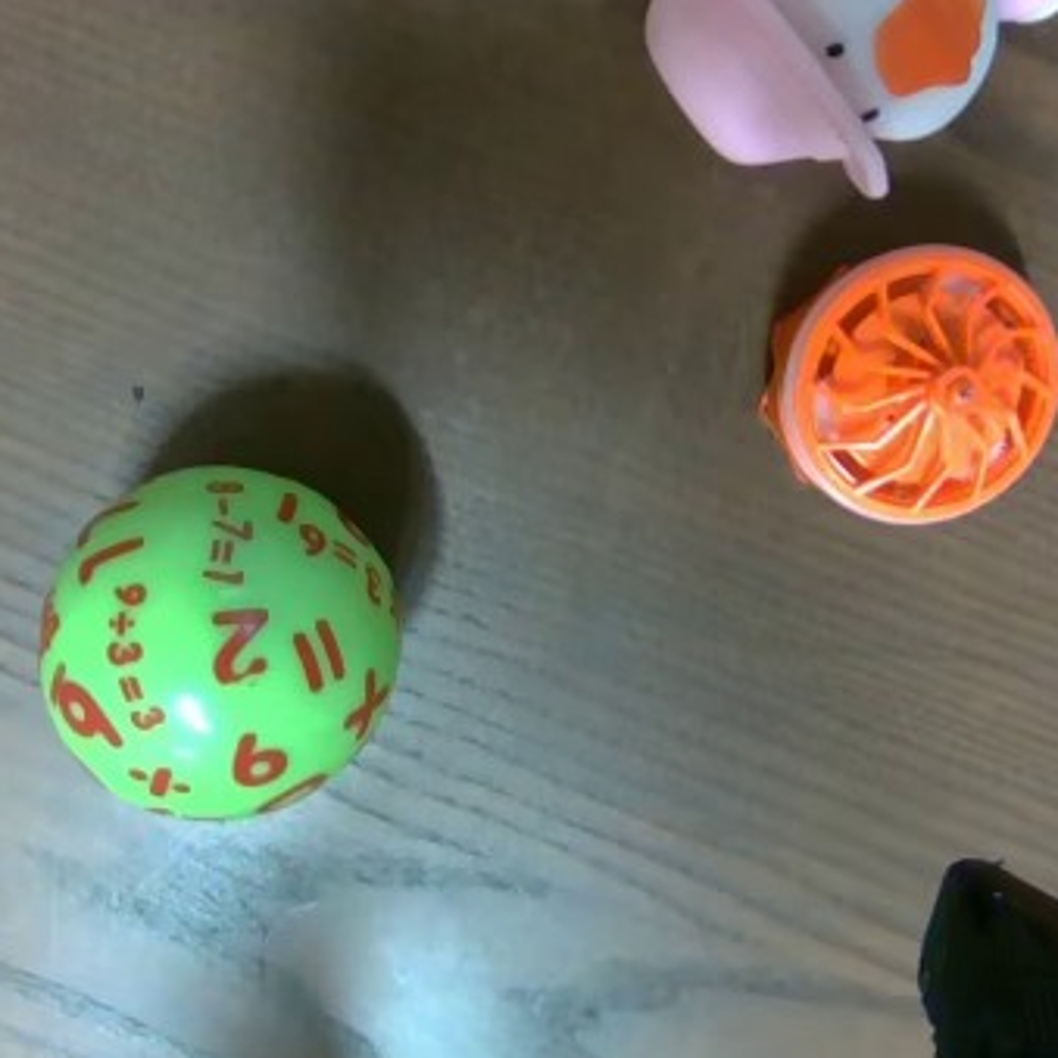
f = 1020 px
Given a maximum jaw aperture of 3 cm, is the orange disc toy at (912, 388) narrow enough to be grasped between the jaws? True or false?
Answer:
False.
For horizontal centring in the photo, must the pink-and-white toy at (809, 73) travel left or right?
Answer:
left
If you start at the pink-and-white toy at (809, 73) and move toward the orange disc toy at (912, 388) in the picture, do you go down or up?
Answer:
down
